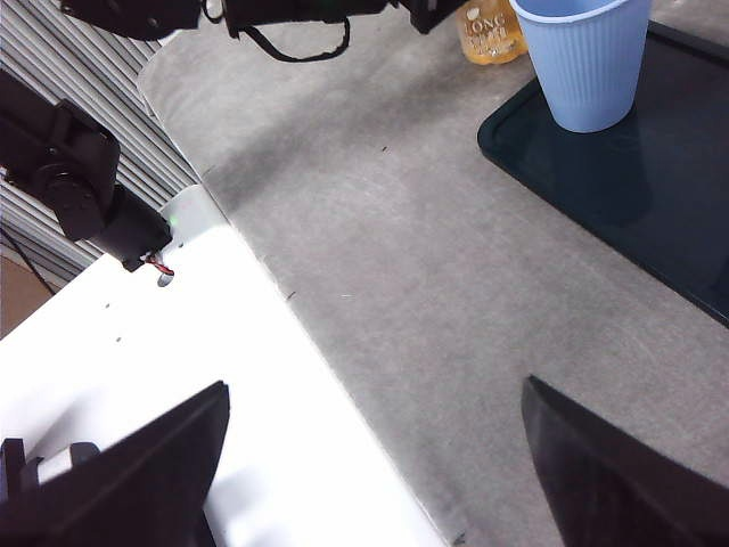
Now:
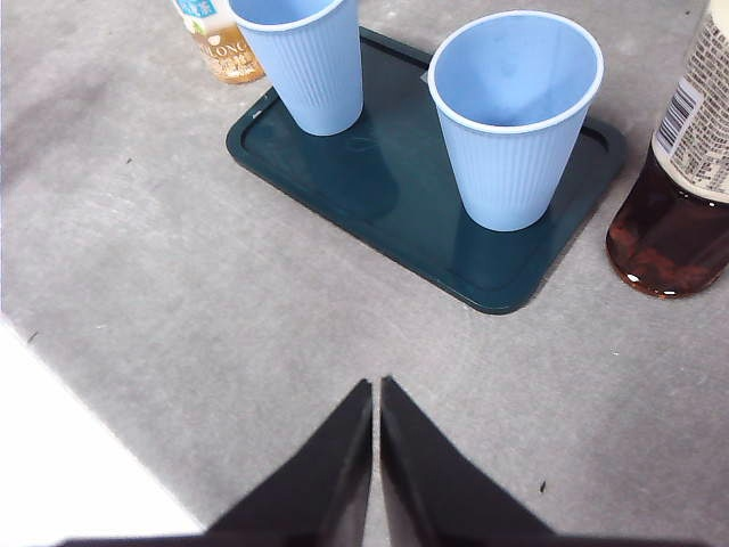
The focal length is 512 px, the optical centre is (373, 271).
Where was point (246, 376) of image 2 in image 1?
[473, 367]
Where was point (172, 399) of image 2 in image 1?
[401, 373]
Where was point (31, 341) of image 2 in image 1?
[289, 298]
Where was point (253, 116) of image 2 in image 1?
[508, 111]
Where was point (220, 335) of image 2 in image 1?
[451, 322]
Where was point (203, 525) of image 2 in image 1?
[419, 501]
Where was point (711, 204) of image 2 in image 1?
out of view
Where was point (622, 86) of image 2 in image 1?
out of view
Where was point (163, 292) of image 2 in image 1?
[402, 273]
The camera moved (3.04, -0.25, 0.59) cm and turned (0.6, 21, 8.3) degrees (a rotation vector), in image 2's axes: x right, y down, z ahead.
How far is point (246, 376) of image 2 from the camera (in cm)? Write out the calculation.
Match in image 1: (473, 367)
Lens distortion: small
With the camera's turn undone = (473, 367) rotated by (-0.6, -21, -8.3) degrees = (297, 370)
Disparity in x = 297 - 246 = 51 px
Pixels from centre = 297 - 373 = -76 px
Depth = (focal length * move right - pixels from centre * move ahead) / disparity = (512 * 3.04 - (-76) * 0.59) / 51 = (1556.48 - (-44.84)) / 51 = 1601.32 / 51 = 31.4 cm
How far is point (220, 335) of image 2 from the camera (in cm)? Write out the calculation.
Match in image 1: (451, 322)
Lens distortion: small
With the camera's turn undone = (451, 322) rotated by (-0.6, -21, -8.3) degrees = (269, 330)
Disparity in x = 269 - 220 = 49 px
Pixels from centre = 269 - 373 = -104 px
Depth = (focal length * move right - pixels from centre * move ahead) / disparity = (512 * 3.04 - (-104) * 0.59) / 49 = (1556.48 - (-61.36)) / 49 = 1617.84 / 49 = 33.0 cm
